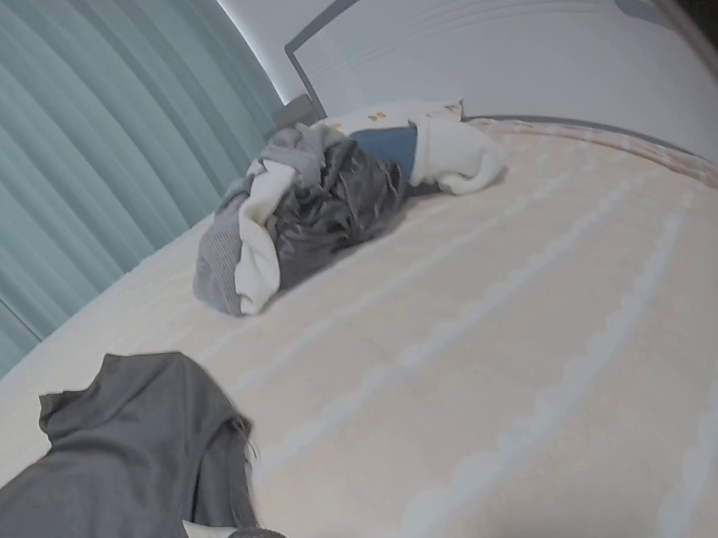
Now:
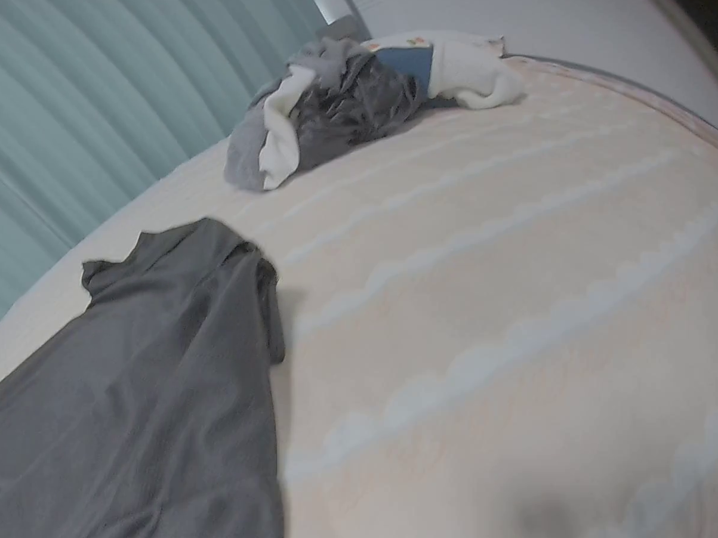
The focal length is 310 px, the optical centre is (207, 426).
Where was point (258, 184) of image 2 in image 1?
[234, 308]
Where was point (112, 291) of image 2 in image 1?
[73, 441]
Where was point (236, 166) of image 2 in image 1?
[207, 283]
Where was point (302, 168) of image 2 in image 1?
[284, 287]
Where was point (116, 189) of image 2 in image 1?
[84, 281]
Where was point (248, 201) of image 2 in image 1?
[225, 330]
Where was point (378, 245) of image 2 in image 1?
[410, 438]
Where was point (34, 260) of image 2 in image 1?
[4, 352]
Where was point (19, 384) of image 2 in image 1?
out of view
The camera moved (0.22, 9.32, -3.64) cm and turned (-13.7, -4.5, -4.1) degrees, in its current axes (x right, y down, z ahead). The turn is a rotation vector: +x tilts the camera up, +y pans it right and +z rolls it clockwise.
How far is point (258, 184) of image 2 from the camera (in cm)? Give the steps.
Match in image 1: (234, 308)
Lens distortion: too large to triangulate
Estimated depth ≈ 30.1 cm
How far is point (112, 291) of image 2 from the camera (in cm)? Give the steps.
Match in image 1: (73, 441)
Lens distortion: too large to triangulate
Estimated depth ≈ 34.9 cm
